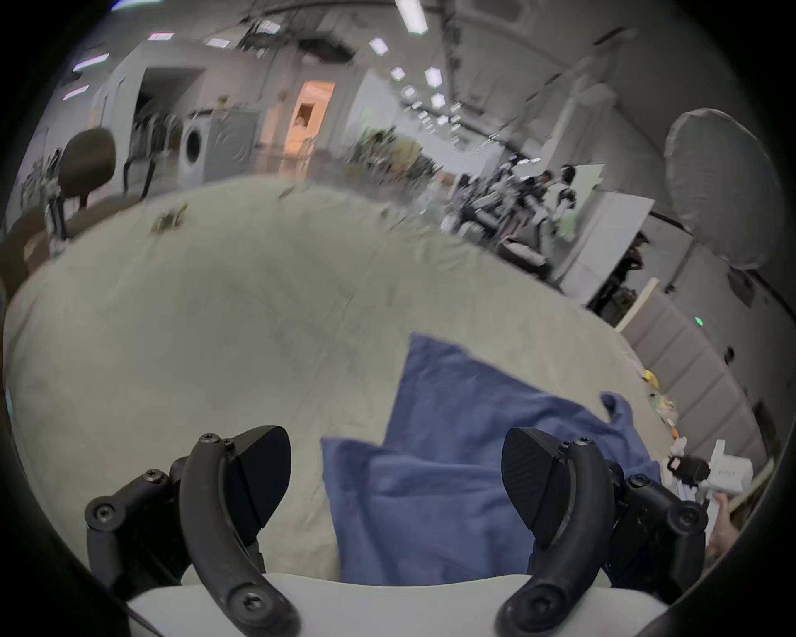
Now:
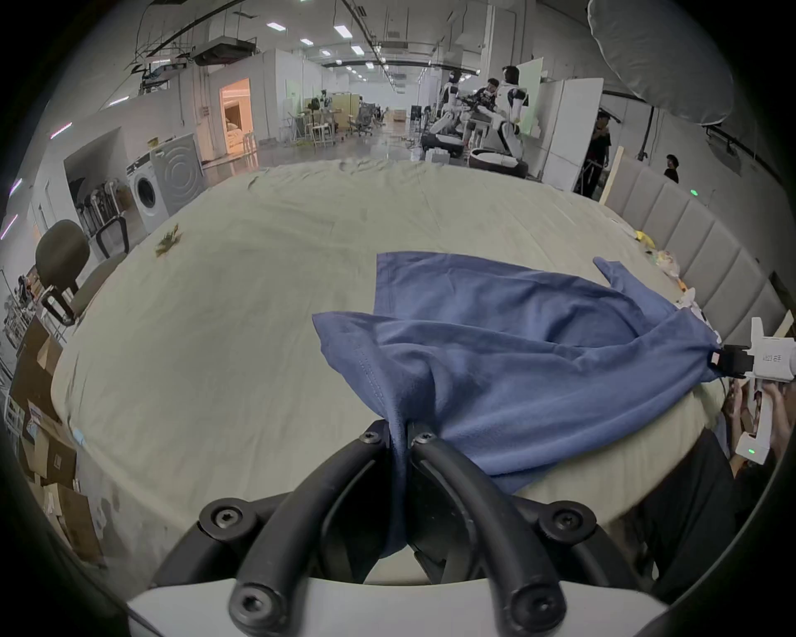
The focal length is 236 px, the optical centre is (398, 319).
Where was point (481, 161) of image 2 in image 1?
[509, 251]
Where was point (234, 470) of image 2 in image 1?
out of view
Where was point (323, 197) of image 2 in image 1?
[352, 250]
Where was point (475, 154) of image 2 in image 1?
[507, 243]
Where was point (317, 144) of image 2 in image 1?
[366, 176]
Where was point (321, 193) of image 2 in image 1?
[352, 242]
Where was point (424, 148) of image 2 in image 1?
[461, 219]
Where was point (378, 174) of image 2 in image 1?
[418, 241]
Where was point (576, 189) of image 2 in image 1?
[590, 302]
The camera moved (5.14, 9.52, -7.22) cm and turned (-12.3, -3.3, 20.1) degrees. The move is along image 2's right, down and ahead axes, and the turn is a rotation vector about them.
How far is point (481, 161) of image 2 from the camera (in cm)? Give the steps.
Match in image 1: (509, 251)
Lens distortion: too large to triangulate
Depth by eye ~ 227.8 cm
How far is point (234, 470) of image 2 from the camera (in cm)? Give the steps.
Match in image 1: out of view, so can't triangulate
Depth by eye ~ 14.0 cm
